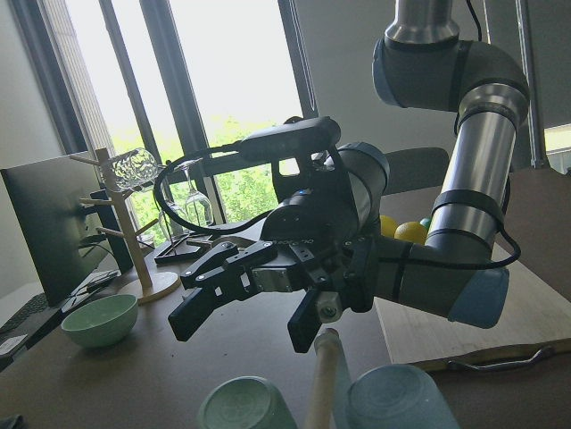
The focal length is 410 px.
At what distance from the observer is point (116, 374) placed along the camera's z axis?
0.646 meters

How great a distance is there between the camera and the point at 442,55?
0.573 meters

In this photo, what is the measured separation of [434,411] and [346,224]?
0.497ft

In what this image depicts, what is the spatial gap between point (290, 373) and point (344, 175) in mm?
316

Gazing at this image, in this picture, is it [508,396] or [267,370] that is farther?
[267,370]

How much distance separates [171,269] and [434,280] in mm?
809

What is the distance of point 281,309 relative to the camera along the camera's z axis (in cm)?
72.4

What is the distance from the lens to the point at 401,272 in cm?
40.4

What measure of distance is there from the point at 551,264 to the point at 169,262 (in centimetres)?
88.2

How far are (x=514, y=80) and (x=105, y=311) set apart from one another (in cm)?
78.5

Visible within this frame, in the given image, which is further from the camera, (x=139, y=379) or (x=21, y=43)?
(x=21, y=43)

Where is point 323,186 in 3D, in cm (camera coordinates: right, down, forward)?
(3.2, -2.6, 35.4)

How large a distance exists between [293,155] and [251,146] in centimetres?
3.6

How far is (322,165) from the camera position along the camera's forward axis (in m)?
0.362

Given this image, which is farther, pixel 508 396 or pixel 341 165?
pixel 508 396

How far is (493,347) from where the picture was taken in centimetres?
48.3

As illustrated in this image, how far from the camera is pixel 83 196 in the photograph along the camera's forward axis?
1178 mm

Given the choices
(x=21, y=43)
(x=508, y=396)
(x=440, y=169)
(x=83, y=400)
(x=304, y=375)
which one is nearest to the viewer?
(x=508, y=396)

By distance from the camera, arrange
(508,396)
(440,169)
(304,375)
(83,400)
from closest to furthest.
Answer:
(508,396) → (304,375) → (83,400) → (440,169)

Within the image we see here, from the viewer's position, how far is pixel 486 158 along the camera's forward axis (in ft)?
1.554

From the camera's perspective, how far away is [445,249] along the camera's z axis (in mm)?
414

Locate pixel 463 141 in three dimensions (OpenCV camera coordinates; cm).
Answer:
(21.6, -9.2, 50.6)

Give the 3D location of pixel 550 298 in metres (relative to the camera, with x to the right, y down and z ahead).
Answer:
(0.352, 0.108, 0.550)
